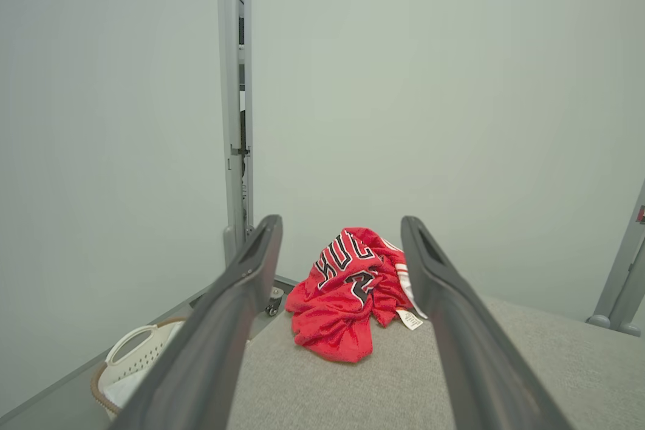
I'm about to grab the garment at (351, 289). How wide is it?

Looks like 5.2 in.

